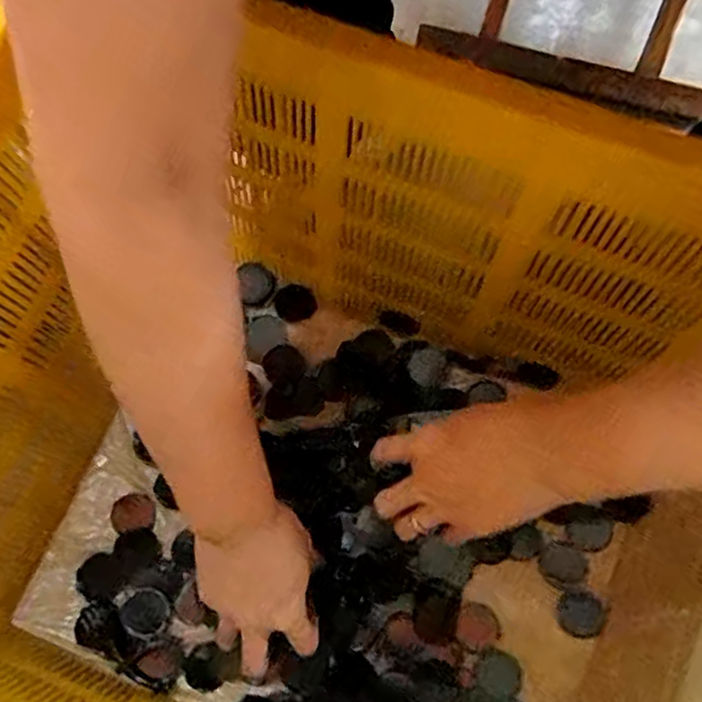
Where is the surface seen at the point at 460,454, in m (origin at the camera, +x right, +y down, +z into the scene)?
(0.064, 0.061, 0.395)

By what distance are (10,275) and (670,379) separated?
1.250ft

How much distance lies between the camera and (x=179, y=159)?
26.5cm

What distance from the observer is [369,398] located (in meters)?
0.56

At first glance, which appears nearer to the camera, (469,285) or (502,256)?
(502,256)

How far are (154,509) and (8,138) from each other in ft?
0.97

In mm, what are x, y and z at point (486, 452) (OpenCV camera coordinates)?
(77, 58, 381)

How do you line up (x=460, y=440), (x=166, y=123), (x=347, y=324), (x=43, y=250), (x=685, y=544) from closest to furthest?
(x=166, y=123) < (x=460, y=440) < (x=43, y=250) < (x=685, y=544) < (x=347, y=324)

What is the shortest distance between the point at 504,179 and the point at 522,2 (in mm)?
419

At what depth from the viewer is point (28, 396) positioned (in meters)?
0.47

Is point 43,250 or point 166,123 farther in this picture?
point 43,250

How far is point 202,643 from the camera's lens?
1.668ft

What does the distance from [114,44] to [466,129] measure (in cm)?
19.2

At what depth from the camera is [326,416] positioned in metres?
0.55

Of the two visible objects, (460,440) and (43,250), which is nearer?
(460,440)

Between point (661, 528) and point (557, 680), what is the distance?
5.27 inches

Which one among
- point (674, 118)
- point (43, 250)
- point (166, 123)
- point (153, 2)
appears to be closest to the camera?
point (153, 2)

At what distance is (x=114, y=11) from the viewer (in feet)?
0.74

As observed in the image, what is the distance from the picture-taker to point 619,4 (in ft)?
2.38

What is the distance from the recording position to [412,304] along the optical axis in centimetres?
52.9

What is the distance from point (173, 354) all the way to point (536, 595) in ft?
1.14

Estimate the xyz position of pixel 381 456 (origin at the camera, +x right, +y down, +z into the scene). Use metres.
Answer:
(0.020, 0.069, 0.440)

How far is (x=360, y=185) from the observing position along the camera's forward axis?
0.43 meters
